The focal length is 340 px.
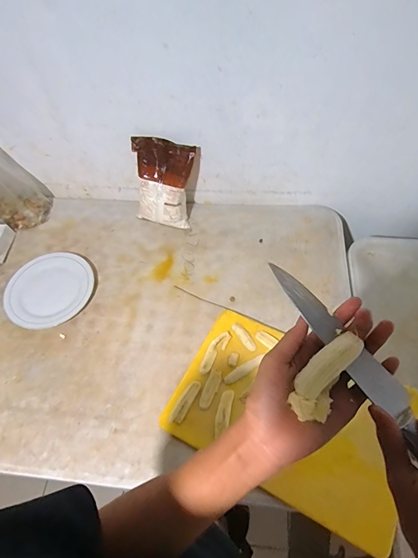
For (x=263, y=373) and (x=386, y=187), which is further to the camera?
(x=386, y=187)

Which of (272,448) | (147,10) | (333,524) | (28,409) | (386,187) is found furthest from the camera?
(386,187)

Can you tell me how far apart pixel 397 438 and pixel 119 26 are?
0.803 metres

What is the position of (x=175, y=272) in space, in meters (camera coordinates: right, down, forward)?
(-0.090, -0.016, 0.897)

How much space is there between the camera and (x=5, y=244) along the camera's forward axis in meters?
0.937

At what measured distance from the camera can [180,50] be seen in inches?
26.72

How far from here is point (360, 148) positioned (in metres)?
0.868

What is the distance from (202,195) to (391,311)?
59.8 cm

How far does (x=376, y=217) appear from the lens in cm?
100.3

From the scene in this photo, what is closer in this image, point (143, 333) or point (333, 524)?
point (333, 524)

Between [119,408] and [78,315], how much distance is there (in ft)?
0.857

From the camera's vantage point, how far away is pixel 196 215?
999mm

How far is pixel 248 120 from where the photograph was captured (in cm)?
80.5

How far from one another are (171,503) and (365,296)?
0.678m

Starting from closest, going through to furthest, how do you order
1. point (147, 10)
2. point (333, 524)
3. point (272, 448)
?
point (272, 448) < point (333, 524) < point (147, 10)

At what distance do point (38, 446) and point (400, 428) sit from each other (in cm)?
66.3

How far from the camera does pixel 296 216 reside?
3.026 feet

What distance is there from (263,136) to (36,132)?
60.1 centimetres

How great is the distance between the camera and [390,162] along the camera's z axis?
0.889 meters

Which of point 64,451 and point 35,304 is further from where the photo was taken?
point 35,304

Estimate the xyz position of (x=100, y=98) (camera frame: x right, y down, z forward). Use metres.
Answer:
(-0.259, -0.429, 0.799)

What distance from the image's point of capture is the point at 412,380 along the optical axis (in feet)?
2.379

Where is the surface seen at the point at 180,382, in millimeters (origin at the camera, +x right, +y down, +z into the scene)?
(-62, 224, 726)
